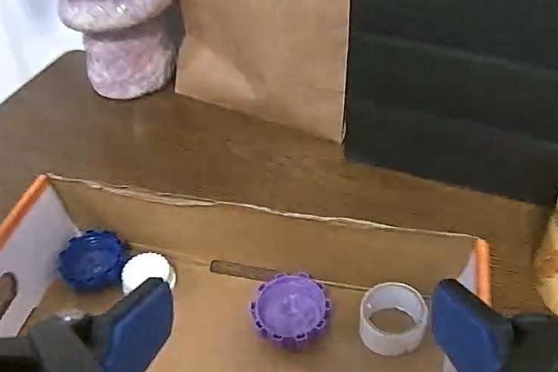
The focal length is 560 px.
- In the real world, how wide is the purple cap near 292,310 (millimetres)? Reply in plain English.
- Width-wise, the purple cap near 292,310 comes in at 54mm.
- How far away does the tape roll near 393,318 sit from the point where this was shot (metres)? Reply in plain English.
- From the lens, the tape roll near 393,318 is about 0.373m away.
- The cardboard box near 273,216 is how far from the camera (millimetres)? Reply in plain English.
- The estimated depth of the cardboard box near 273,216 from the camera is 376mm.
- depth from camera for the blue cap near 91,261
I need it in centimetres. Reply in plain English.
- The depth of the blue cap near 91,261 is 40.1cm.
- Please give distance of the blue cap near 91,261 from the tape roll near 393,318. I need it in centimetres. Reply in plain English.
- The distance of the blue cap near 91,261 from the tape roll near 393,318 is about 22.8cm.
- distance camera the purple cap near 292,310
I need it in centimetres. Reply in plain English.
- From where the picture was taken, the purple cap near 292,310 is about 36.1cm away.
